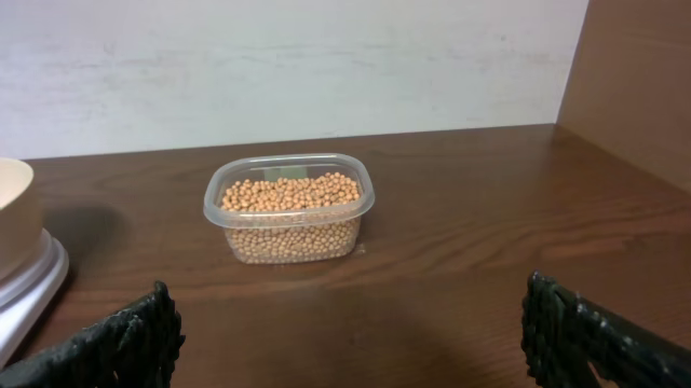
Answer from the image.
For the fingertips to be even with the scale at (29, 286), the arm must advance 0.16 metres.
The off-center distance of the scale from the gripper centerline is 0.26 metres left.
